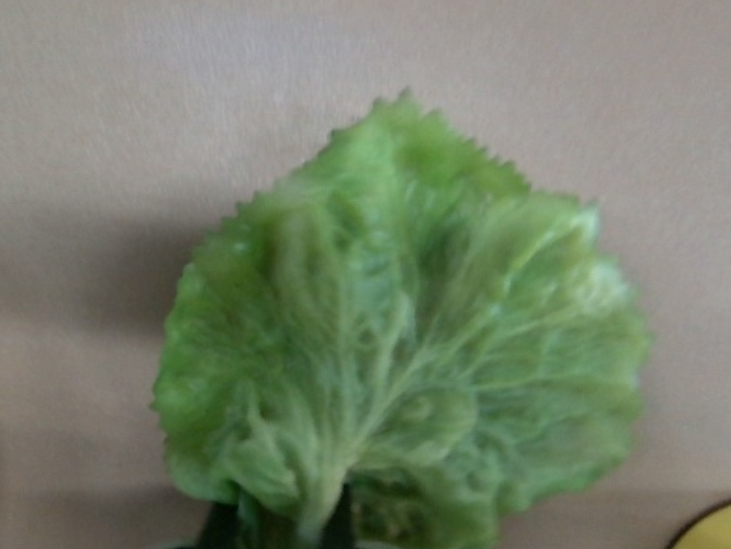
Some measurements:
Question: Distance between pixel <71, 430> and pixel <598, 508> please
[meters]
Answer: Around 0.148 meters.

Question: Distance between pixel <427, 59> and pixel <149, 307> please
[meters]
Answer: Around 0.094 meters.

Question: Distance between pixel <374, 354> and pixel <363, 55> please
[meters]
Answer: Around 0.075 meters.

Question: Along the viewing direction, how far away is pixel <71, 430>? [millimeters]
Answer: Depth: 149 millimeters.

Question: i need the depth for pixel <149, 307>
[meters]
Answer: Approximately 0.148 meters.

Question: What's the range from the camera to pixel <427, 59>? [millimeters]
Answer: Around 148 millimeters.

